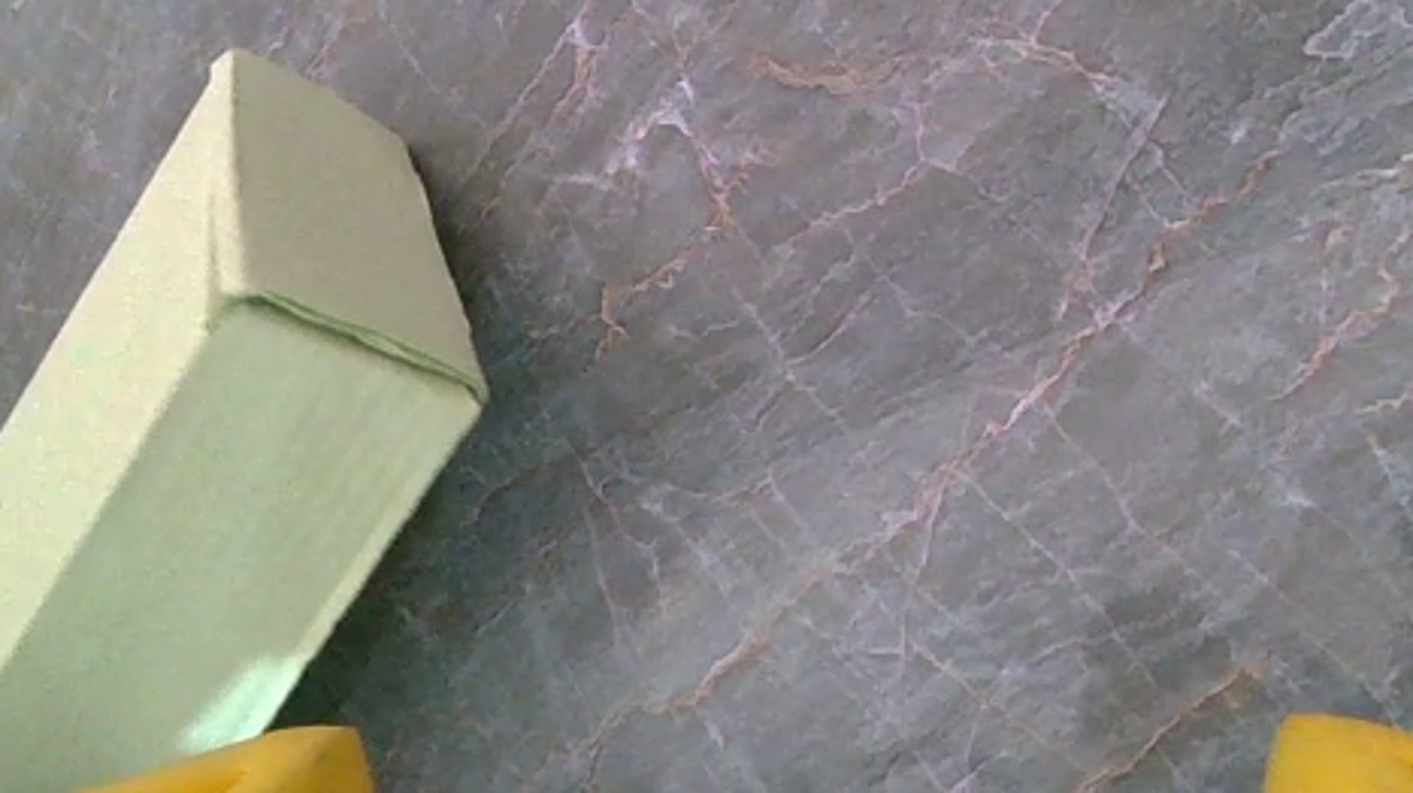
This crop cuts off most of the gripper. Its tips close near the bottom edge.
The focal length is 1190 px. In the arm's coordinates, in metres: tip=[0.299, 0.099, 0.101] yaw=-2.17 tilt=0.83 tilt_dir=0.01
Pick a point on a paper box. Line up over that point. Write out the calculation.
Paper box: pixel (164, 491)
Going straight down, the gripper lands at: (1140, 678)
Error right in the image ≈ -0.118 m
Error up in the image ≈ 0.027 m
Image right, in the arm's axes = (cos(yaw), sin(yaw)) = (cos(-2.17), sin(-2.17)) = (-0.564, -0.826)
Image up, in the arm's axes = (-sin(yaw), cos(yaw)) = (0.826, -0.564)
Move = error right * image right + error up * image up = -0.118 * (-0.564, -0.826) + 0.027 * (0.826, -0.564) = (0.089, 0.082) m
Target = tip + move = (0.299, 0.099) + (0.089, 0.082) = (0.388, 0.181) m
Length of the move = sqrt(0.089^2 + 0.082^2) = 0.121 m
Lined up before moving (within 0.02 m)? 0.121 >= 0.02, so no
